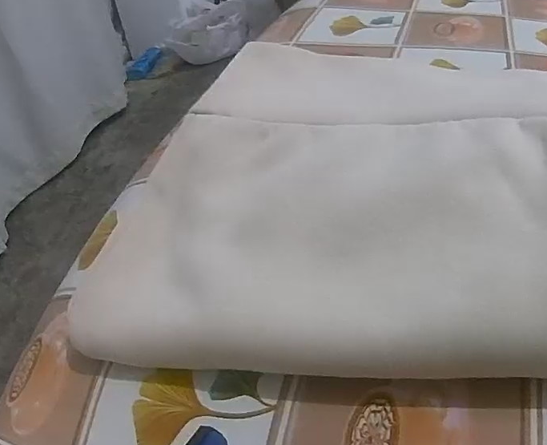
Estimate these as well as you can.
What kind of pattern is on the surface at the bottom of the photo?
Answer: Tile-like squares with leaf designs
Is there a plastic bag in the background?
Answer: Yes, near the top left.
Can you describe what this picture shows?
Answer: A folded cream-coloured cloth lies on a surface covered in a tile-like pattern of leaves and squares, with a pale curtain or sheet and a plastic bag in the background.
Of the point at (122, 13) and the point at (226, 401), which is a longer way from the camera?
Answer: the point at (122, 13)
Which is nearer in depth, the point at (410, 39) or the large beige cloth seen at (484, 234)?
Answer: the large beige cloth seen at (484, 234)
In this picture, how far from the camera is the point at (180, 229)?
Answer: about 9.9 inches
